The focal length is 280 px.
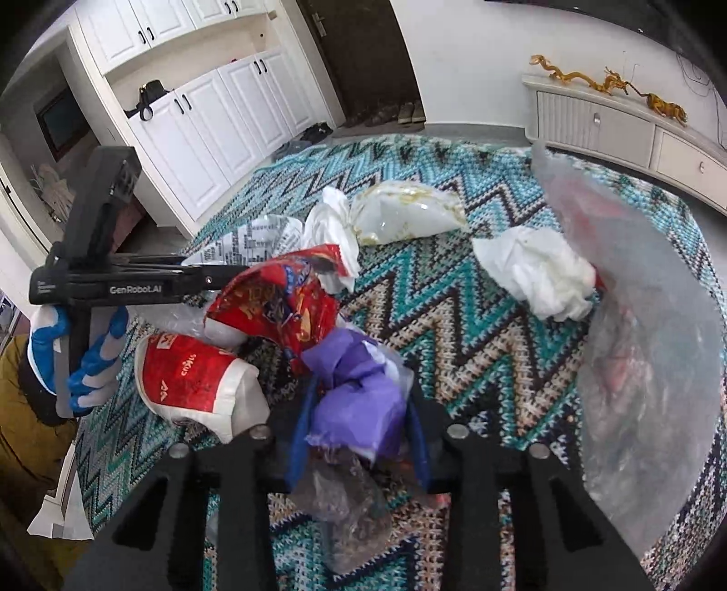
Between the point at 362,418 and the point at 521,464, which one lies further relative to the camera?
the point at 362,418

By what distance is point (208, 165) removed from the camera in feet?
4.737

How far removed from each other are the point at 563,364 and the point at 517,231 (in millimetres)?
79

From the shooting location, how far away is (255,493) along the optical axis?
0.174 ft

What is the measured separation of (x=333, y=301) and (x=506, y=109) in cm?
153.9

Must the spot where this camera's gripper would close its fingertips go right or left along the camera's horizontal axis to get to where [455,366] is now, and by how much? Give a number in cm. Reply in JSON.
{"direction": "right", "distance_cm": 4.7}

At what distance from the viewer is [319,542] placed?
0.096 metres

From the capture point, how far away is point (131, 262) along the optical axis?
0.155 meters

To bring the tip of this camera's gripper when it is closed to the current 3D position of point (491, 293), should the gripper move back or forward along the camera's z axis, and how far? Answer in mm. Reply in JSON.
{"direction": "forward", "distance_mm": 20}

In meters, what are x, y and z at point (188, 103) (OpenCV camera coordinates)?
(-1.054, -1.244, 1.124)

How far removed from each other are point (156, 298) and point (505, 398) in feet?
0.626

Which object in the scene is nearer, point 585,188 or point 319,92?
point 585,188

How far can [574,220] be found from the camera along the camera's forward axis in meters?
0.100

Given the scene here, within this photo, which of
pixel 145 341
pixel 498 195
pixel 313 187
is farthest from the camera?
pixel 313 187

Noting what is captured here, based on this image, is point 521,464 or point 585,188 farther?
point 585,188

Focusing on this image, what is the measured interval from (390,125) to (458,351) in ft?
6.681

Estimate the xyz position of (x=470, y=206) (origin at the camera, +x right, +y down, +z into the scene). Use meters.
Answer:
(0.088, -0.080, 0.200)

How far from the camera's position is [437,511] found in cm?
9.3

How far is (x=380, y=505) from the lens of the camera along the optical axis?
4.00 inches

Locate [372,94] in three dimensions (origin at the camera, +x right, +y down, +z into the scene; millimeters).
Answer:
(103, -1774, 1847)

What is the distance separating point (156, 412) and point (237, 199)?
0.304 meters

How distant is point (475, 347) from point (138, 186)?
2.210 m

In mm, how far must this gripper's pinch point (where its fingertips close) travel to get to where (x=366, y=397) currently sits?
30

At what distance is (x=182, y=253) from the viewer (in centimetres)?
30.7

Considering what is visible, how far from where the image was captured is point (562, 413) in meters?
0.098

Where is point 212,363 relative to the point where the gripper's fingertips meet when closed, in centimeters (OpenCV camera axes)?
(-8.1, -0.6, 0.4)

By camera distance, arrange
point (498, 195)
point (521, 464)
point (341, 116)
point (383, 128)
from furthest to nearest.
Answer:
point (341, 116)
point (383, 128)
point (498, 195)
point (521, 464)
